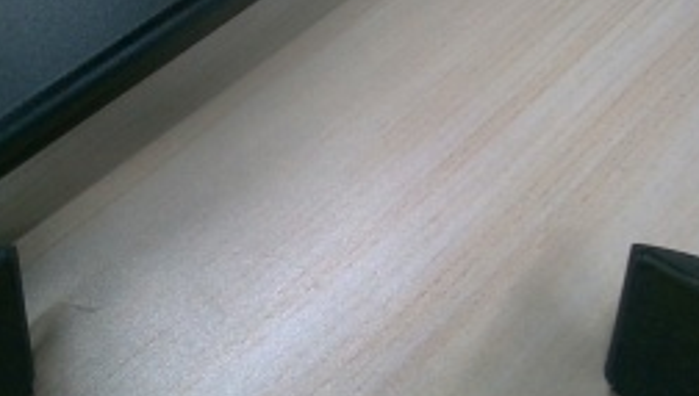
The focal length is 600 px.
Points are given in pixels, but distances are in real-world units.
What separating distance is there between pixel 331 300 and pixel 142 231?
0.045 meters

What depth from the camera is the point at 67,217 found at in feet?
0.429

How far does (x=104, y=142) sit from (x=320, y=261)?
61 millimetres

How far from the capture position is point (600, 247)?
144mm

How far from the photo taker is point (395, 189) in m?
0.145

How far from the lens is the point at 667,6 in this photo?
18.6cm

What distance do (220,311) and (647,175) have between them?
0.349 feet

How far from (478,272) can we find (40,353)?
0.313ft

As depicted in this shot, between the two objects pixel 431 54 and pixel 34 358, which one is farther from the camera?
pixel 431 54

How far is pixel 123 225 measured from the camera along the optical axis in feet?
0.431

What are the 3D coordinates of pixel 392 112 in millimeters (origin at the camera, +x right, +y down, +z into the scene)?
(10, -21, 156)

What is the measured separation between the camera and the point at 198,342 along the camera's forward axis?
0.121 m

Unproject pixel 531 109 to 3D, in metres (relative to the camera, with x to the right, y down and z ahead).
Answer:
(0.045, -0.022, 0.162)

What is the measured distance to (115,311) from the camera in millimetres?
122

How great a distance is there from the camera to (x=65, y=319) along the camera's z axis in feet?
0.391

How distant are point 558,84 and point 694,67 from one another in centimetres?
3.7

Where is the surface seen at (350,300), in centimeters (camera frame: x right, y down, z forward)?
(0.0, 2.2, 13.0)

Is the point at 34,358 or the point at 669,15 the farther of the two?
the point at 669,15

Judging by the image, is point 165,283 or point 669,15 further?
point 669,15

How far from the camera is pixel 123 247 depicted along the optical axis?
0.129 m

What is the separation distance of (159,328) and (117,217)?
29 mm
